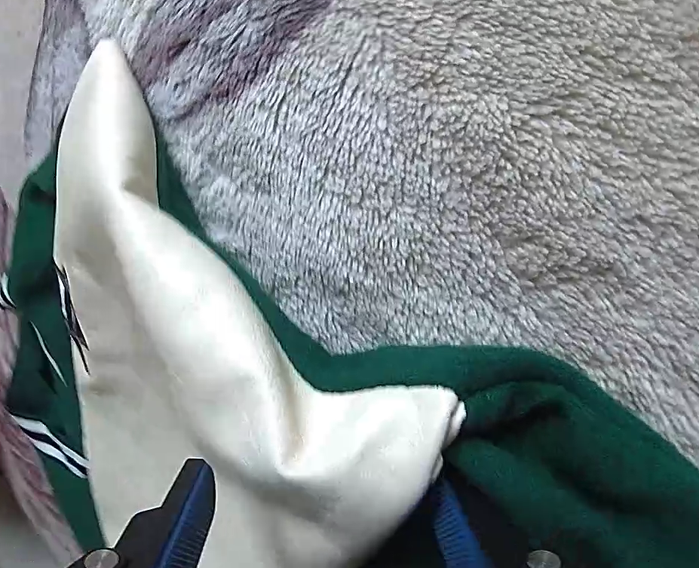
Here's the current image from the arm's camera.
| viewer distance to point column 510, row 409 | 90 millimetres |
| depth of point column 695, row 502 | 71 millimetres |
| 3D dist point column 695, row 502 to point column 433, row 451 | 61 millimetres |
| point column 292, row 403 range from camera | 113 millimetres |
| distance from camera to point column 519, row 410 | 90 millimetres |
